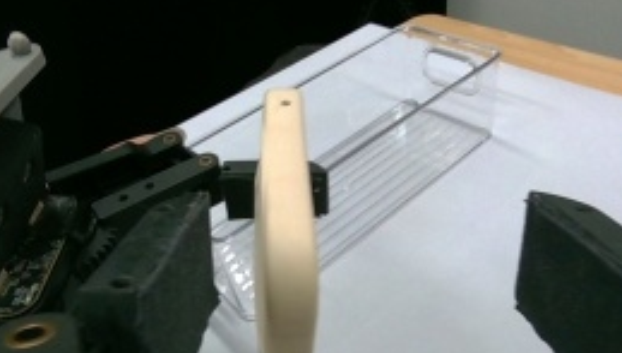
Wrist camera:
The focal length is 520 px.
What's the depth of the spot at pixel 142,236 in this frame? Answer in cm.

~8.1 centimetres.

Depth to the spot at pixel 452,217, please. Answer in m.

~0.363 metres.

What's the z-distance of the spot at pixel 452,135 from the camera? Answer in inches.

~15.5 inches.

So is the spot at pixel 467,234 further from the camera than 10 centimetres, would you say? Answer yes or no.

Yes.

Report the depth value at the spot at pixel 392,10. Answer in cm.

~160.6 centimetres.

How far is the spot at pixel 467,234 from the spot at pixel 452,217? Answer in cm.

~1.9 centimetres.

